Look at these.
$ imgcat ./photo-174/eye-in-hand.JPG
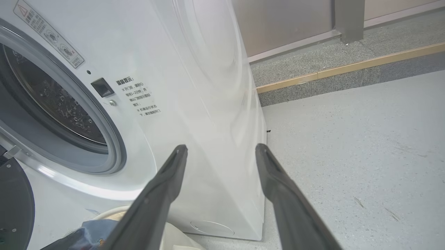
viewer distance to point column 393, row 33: 729 millimeters
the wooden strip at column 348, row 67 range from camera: 697 millimeters
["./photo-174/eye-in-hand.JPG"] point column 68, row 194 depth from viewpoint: 476 millimeters
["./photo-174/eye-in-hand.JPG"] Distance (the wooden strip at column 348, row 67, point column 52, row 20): 894 millimeters
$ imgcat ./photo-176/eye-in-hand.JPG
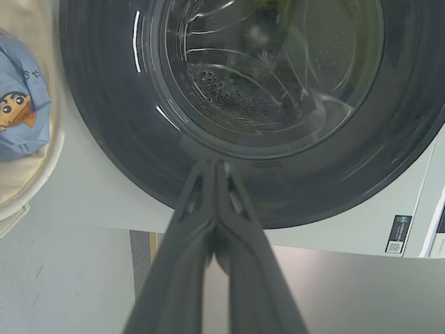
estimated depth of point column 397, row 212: 484 millimeters
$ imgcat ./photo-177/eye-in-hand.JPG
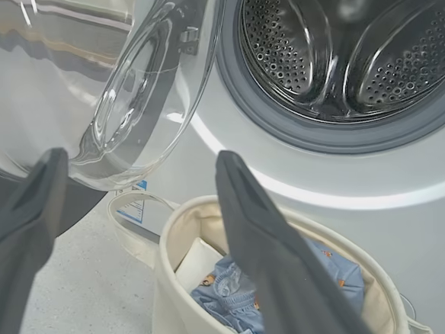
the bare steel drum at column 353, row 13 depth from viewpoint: 754 millimeters
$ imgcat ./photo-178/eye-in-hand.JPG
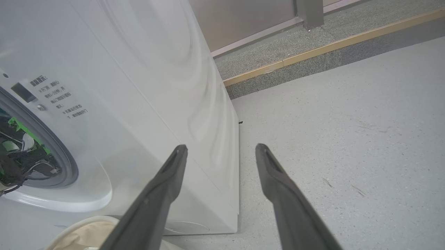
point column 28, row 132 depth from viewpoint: 222 millimeters
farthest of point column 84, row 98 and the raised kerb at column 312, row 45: The raised kerb at column 312, row 45
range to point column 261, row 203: 468 millimeters
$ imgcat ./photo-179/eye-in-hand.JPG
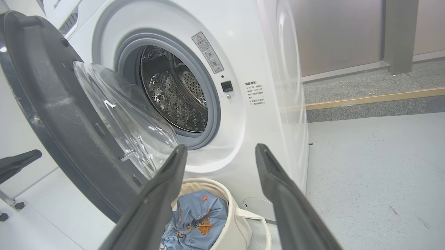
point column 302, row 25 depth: 972 millimeters
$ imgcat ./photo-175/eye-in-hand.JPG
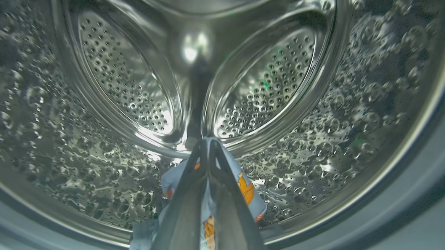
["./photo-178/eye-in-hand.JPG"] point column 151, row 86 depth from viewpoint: 228 millimeters
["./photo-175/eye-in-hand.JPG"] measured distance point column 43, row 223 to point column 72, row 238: 31 millimeters
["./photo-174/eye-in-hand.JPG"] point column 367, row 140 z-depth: 539 millimeters
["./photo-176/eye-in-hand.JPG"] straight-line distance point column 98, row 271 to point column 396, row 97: 1046 millimeters
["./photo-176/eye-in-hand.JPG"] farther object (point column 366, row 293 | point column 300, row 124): Point column 366, row 293
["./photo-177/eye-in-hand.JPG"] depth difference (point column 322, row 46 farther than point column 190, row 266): 222 millimeters
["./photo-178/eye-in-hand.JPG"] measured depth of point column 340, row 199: 404 millimeters
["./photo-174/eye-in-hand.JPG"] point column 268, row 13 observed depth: 882 millimeters
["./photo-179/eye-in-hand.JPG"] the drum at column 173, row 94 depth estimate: 764 millimeters
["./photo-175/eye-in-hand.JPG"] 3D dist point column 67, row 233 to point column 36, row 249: 26 millimeters
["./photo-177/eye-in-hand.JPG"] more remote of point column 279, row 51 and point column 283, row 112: Point column 279, row 51
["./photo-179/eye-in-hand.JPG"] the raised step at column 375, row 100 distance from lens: 775 millimeters
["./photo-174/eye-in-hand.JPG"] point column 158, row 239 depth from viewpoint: 67 millimeters
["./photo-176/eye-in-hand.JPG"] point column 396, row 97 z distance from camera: 409 millimeters
